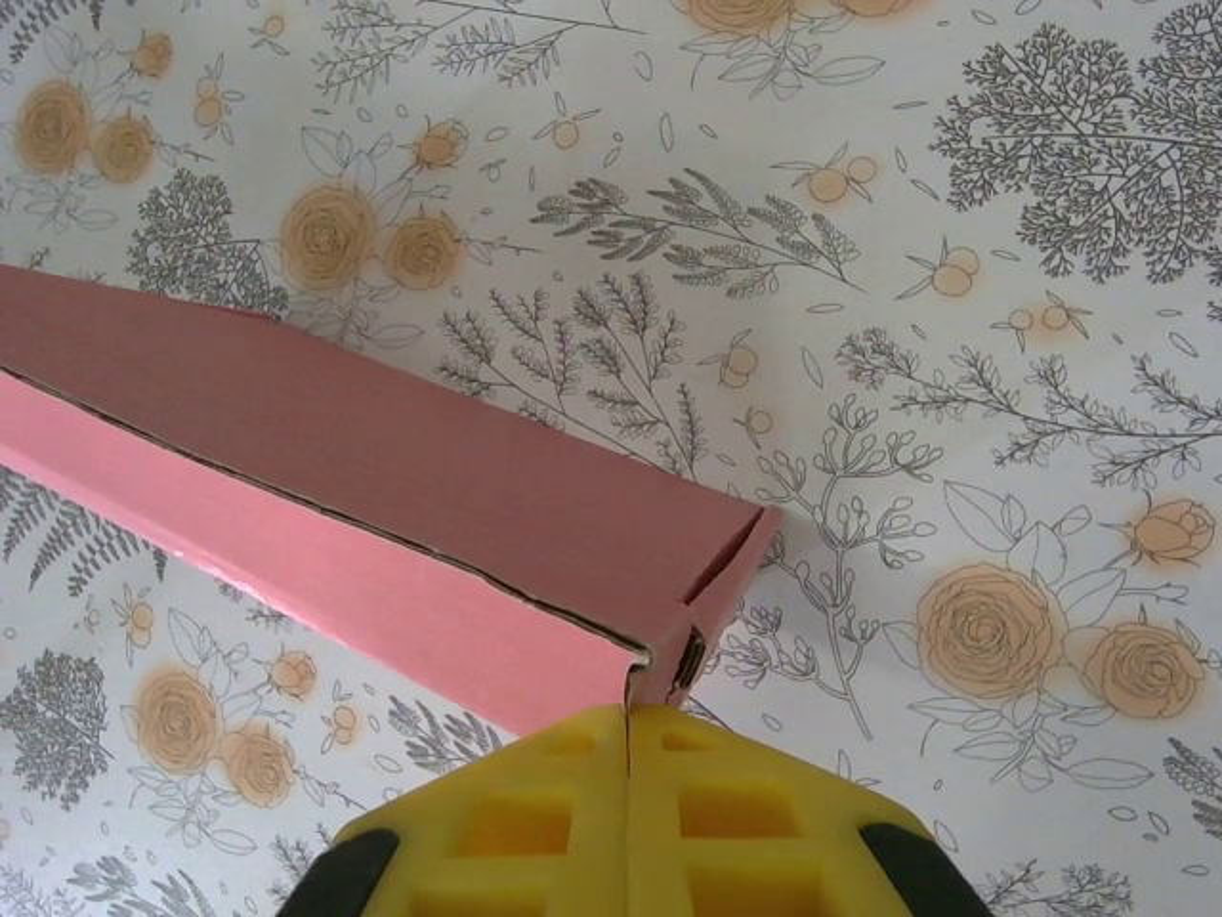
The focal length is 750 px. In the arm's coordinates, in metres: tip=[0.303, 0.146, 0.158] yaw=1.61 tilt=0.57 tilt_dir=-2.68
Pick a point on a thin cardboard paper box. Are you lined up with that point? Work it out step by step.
Thin cardboard paper box: at (277, 497)
Going straight down, the gripper lands at: (739, 602)
Offset right in the picture ≈ -0.057 m
Offset up in the picture ≈ 0.032 m
Picture right, in the arm's axes = (cos(yaw), sin(yaw)) = (cos(1.61), sin(1.61)) = (-0.039, 0.999)
Picture up, in the arm's axes = (-sin(yaw), cos(yaw)) = (-0.999, -0.039)
Move = offset right · picture right + offset up · picture up = -0.057 · (-0.039, 0.999) + 0.032 · (-0.999, -0.039) = (-0.030, -0.058) m
Goal = tip + move = (0.303, 0.146) + (-0.030, -0.058) = (0.273, 0.088) m
Distance to move = √((-0.030)² + (-0.058)²) = 0.065 m
Lined up (within 0.02 m)? 0.065 ≥ 0.02, so no
